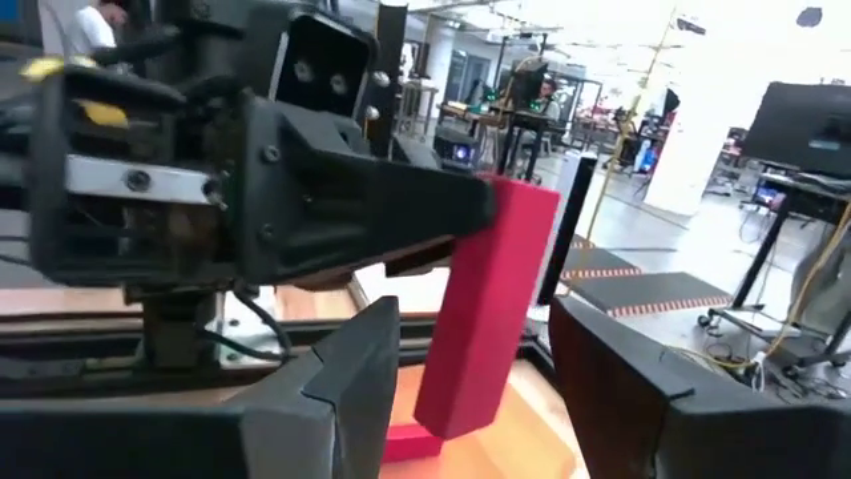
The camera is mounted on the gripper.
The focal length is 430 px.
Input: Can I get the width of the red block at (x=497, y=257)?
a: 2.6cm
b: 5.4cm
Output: a
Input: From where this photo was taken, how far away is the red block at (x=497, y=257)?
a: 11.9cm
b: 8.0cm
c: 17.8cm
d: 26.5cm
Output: a
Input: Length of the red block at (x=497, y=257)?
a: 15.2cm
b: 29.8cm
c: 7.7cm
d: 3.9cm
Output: c
